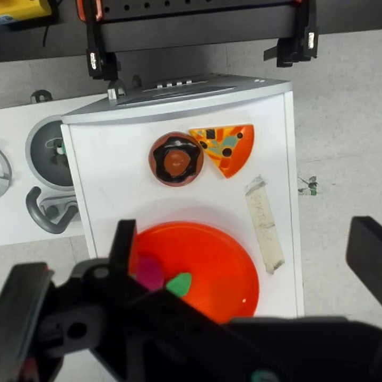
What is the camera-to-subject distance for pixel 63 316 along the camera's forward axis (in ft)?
0.354

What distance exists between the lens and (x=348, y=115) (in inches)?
47.74

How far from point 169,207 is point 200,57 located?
772 mm

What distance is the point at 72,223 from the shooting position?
0.863 metres

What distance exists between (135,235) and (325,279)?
1.367 meters

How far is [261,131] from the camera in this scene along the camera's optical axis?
427mm

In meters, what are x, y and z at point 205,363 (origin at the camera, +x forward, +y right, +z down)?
(0.073, 0.003, 0.032)

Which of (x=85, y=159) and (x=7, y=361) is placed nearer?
(x=7, y=361)

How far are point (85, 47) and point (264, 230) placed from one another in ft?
1.087

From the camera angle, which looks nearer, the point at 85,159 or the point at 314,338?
the point at 314,338

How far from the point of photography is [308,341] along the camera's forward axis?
91 mm

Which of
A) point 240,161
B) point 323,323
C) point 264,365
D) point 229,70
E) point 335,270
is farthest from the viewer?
point 335,270

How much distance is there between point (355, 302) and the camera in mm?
1411

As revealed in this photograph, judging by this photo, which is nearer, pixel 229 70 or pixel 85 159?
pixel 85 159

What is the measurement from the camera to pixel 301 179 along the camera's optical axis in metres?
1.272

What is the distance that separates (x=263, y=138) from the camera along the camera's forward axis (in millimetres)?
430

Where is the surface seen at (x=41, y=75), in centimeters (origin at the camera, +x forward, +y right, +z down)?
(119.8, -46.8, -36.0)

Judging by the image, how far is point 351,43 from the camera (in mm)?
1156

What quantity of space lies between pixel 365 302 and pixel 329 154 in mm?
566

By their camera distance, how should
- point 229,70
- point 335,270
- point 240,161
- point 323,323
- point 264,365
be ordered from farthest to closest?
point 335,270 > point 229,70 > point 240,161 > point 323,323 > point 264,365

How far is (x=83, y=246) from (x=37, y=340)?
1.325 m

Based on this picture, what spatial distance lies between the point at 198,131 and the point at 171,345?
353 mm

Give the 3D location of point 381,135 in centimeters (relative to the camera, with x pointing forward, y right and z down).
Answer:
(123.4, 59.0, -17.1)
